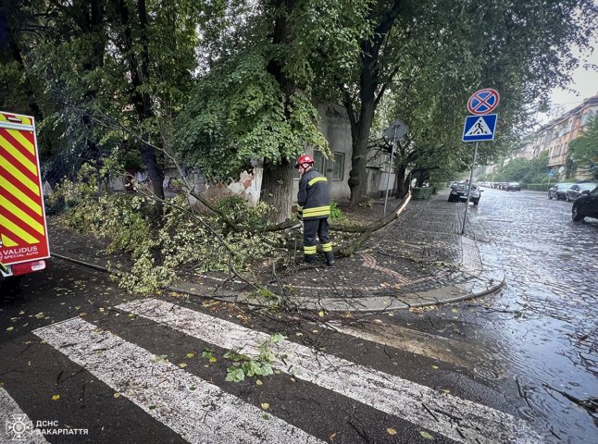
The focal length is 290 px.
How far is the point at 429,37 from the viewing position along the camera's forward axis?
8.28m

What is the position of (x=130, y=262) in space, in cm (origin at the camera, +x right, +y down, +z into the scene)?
(-317, 76, 543)

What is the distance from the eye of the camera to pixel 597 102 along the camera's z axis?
139 feet

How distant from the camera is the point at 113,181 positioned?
7.15 metres

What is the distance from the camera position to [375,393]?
2.37 m

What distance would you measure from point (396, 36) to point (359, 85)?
2.21 metres

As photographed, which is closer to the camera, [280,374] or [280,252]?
[280,374]

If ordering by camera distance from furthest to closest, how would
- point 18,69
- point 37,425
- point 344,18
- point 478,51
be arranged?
1. point 18,69
2. point 478,51
3. point 344,18
4. point 37,425

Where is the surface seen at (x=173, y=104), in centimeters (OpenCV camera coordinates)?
(-364, -342, 840)

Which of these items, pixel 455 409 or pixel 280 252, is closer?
pixel 455 409

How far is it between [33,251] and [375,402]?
4427mm

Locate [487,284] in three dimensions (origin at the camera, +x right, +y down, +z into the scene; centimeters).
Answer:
(315, 105, 485)

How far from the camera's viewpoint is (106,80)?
6.97 meters

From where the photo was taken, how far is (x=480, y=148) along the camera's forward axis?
58.6 ft

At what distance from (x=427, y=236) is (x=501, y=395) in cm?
634

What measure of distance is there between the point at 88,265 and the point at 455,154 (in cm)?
1770

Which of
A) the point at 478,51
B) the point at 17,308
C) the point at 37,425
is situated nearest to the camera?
the point at 37,425

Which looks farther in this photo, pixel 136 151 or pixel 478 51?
pixel 136 151

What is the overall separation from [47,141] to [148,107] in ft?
19.4

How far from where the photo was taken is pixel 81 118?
7.52 m

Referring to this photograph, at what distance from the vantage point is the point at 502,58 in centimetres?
758

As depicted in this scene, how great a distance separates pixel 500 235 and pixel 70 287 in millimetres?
11210

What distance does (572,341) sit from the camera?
10.9 feet
